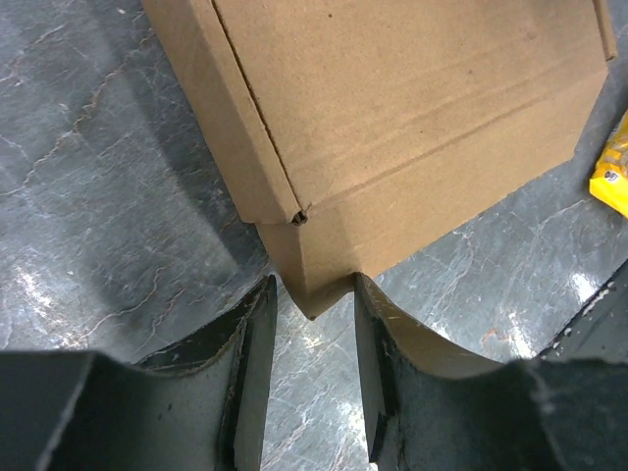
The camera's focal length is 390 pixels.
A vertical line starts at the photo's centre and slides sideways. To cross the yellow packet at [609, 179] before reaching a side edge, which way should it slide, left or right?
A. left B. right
B.
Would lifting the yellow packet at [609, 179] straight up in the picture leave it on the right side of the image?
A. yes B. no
A.
